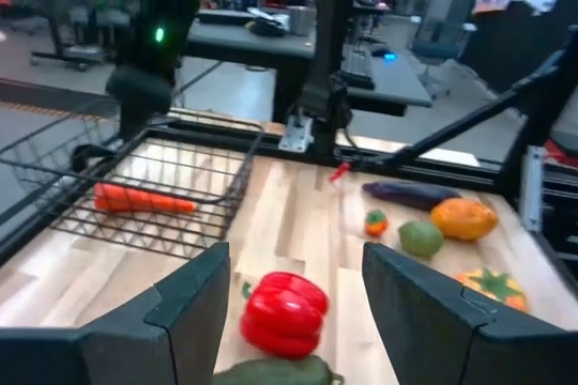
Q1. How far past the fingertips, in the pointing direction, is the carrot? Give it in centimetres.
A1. approximately 38.4 cm

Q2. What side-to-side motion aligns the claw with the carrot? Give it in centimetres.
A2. 19.3 cm left

